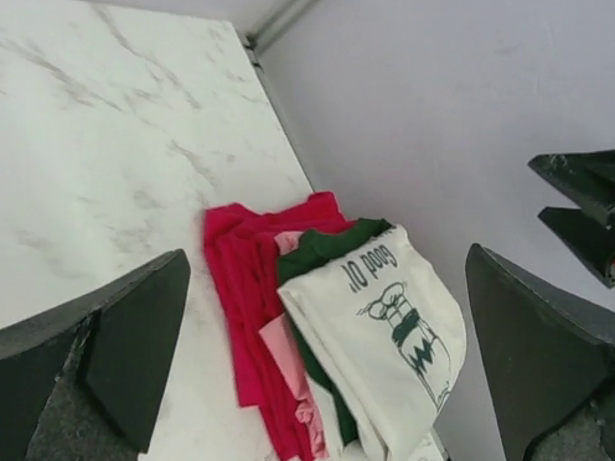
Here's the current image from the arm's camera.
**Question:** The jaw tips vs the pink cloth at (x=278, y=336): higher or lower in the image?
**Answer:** In the image, the jaw tips appear higher than the pink cloth at (x=278, y=336).

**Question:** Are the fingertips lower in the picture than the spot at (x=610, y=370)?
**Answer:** No.

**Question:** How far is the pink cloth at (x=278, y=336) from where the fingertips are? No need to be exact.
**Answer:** 0.30 meters away.

